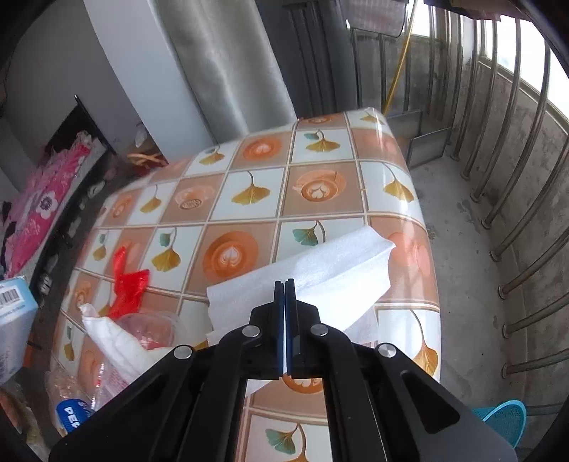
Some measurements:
Q: Which has the larger depth value, the table at [320, 185] or the crumpled white tissue at [114, 334]?
A: the table
Q: Quick one: depth of the white foam sheet at [320, 277]?
A: 154 mm
Q: I want to know how far pixel [460, 167] is from the camera.
A: 814 mm
Q: Pixel [314, 164] and pixel [180, 332]: which is further from the camera?
A: pixel [314, 164]
Q: Depth reading at pixel [294, 346]?
A: 73 mm
